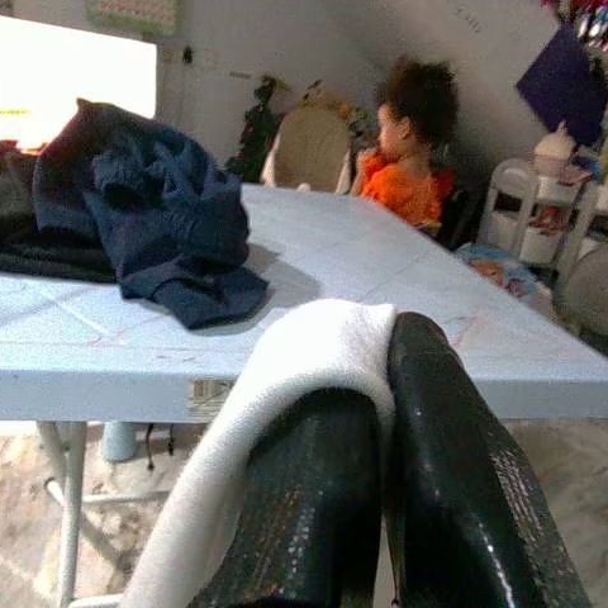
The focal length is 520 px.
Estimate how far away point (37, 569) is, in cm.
99.7
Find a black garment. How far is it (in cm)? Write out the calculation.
Location: (120, 180)
Endpoints: (57, 137), (262, 301)
Span in the image = √((262 - 57)² + (301 - 137)²) = 263 px
Physical span ≈ 25.2 cm
Distance from the camera = focal length · physical span / span in the image = 520 · 25.2 / 263 = 49.8 cm
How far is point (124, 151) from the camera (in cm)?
50.4
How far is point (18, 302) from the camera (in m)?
0.400
